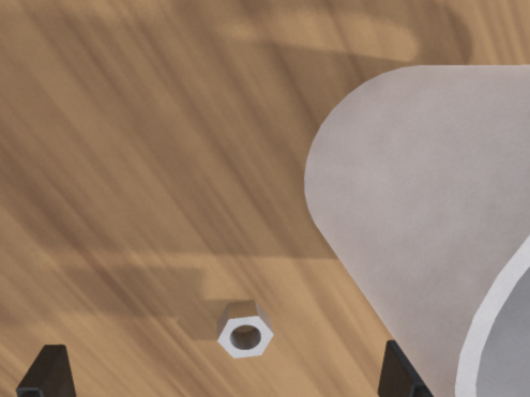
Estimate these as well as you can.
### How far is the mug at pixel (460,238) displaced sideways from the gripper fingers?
To line the gripper up with the mug at pixel (460,238), it needs to move 34 mm right.

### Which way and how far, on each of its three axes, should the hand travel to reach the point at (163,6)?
In the tool frame, the point at (163,6) is offset from the fingertips by 19 mm left, 106 mm up and 34 mm forward.

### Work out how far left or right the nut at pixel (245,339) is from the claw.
The TCP must translate sideways to align with the nut at pixel (245,339), by 8 mm right.

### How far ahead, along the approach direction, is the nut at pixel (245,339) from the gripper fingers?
Looking down the gripper's axis, the fingertips are behind the nut at pixel (245,339) by 32 mm.

